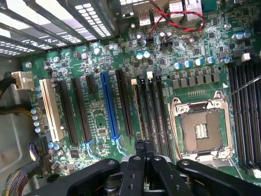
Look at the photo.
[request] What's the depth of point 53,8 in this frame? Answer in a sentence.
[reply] Point 53,8 lies at roughly 4.7in from the camera.
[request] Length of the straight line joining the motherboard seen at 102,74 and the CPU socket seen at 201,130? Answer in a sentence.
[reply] The distance separating the motherboard seen at 102,74 and the CPU socket seen at 201,130 is roughly 6.0in.
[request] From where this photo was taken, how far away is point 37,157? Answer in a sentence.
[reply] The distance from the camera to point 37,157 is 7.6in.
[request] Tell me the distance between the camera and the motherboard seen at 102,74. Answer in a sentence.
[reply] The depth of the motherboard seen at 102,74 is 8.2in.
